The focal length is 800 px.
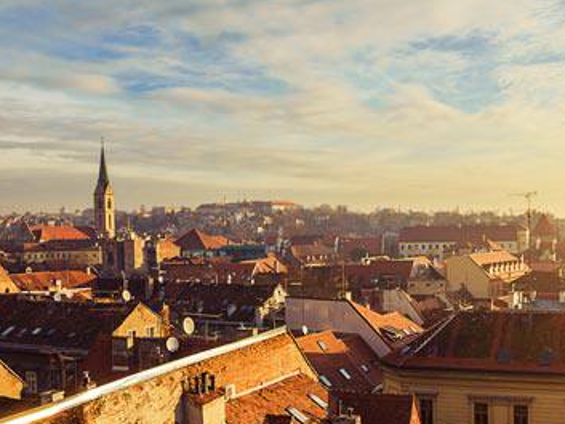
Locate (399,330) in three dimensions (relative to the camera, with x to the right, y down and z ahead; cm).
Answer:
(698, 708, 4674)

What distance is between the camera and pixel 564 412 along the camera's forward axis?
3145 cm

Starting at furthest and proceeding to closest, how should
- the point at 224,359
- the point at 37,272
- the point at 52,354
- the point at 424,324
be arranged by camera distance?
the point at 37,272 > the point at 424,324 > the point at 52,354 > the point at 224,359

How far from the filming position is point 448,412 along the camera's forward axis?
3361 cm

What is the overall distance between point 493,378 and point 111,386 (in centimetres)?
1881

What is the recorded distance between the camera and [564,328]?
109 ft

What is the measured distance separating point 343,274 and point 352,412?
172 feet

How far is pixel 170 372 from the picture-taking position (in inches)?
831

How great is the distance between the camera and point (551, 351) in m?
32.6

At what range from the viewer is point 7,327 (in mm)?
47094

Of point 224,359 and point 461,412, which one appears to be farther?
point 461,412

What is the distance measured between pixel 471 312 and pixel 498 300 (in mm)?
13433

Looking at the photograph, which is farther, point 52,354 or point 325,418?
point 52,354

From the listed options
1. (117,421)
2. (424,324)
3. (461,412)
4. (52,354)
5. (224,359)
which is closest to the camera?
(117,421)

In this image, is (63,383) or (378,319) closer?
(63,383)

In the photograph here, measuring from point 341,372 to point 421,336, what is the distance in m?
4.07

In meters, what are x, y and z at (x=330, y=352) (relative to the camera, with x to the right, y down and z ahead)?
(2.29, 6.63, 37.12)

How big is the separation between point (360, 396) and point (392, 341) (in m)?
16.3

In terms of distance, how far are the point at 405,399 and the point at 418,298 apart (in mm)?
48486

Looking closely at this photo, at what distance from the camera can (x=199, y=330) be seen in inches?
2270

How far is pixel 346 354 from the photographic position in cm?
3791

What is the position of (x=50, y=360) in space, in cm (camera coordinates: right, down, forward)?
(-1163, 766, 4210)

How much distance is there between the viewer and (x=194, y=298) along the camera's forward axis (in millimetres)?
63900
